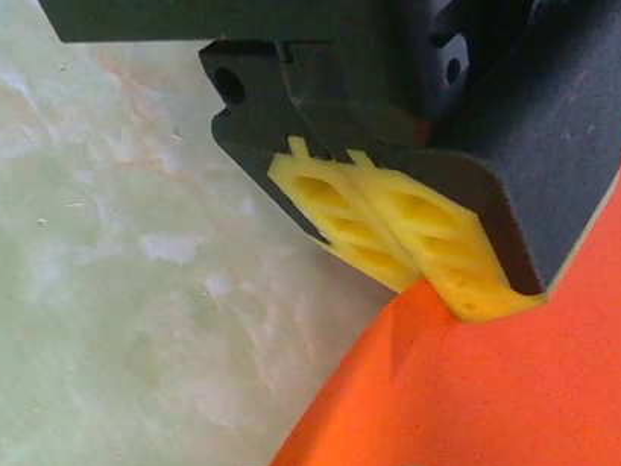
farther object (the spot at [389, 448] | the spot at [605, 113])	the spot at [389, 448]
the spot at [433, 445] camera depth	0.13 meters
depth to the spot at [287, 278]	0.15 meters
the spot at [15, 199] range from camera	0.14 meters
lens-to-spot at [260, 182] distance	0.11 meters
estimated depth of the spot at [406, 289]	0.13 meters
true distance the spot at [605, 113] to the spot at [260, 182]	0.06 meters
